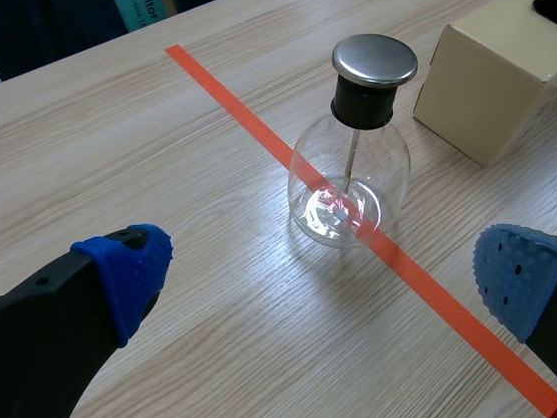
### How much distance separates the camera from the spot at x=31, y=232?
Approx. 34.6 cm.

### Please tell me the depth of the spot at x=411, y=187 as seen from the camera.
Approx. 36.3 cm.

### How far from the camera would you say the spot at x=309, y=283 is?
Approx. 31.1 cm.

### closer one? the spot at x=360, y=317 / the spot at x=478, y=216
The spot at x=360, y=317.

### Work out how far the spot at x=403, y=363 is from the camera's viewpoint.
Approx. 27.2 cm.

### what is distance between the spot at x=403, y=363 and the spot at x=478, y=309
Approx. 7.7 cm.

